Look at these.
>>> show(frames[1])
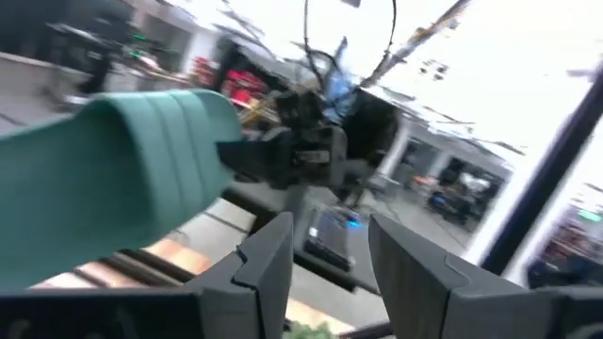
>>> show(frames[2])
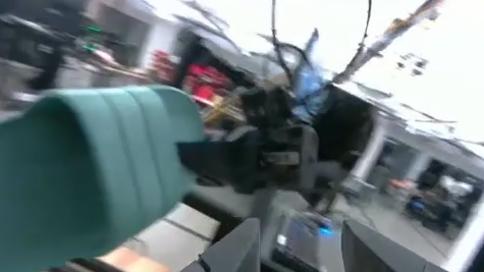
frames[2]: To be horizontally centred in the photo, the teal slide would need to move right.
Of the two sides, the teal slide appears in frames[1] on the left.
